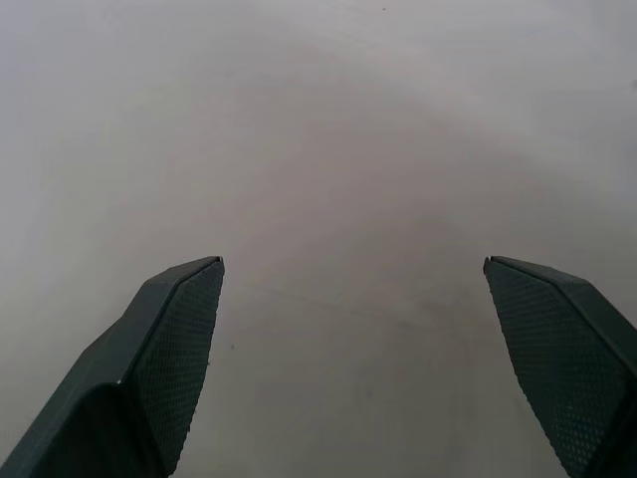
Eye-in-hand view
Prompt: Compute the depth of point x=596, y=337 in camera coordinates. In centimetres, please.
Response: 6.2

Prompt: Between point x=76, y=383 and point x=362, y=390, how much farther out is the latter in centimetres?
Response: 2.4

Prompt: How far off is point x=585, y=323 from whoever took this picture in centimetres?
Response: 6.4

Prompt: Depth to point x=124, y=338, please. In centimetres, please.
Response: 6.1

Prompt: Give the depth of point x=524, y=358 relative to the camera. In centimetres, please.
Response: 8.2

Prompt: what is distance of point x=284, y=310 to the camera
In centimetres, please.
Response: 10.1

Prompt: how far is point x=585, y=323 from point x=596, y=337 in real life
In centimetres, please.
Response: 0.3

